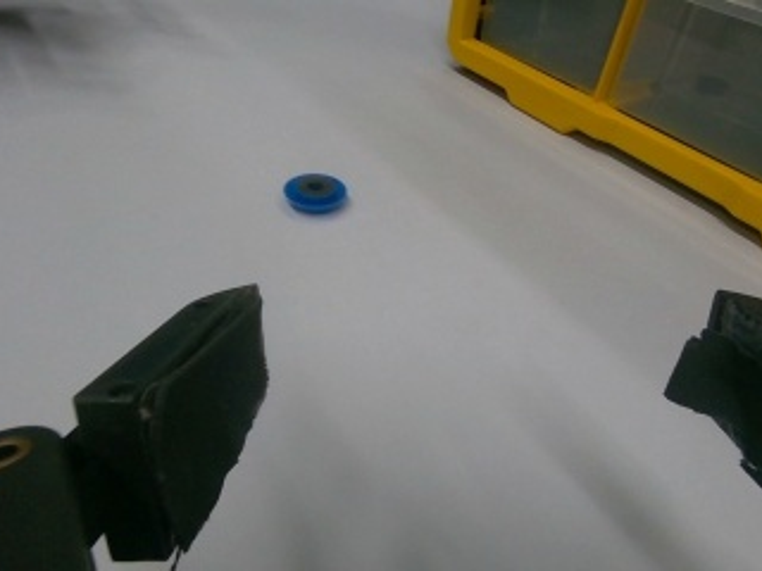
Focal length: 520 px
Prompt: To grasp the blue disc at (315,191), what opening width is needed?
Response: My estimate is 3 centimetres.

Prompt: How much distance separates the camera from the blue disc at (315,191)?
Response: Roughly 24 centimetres.

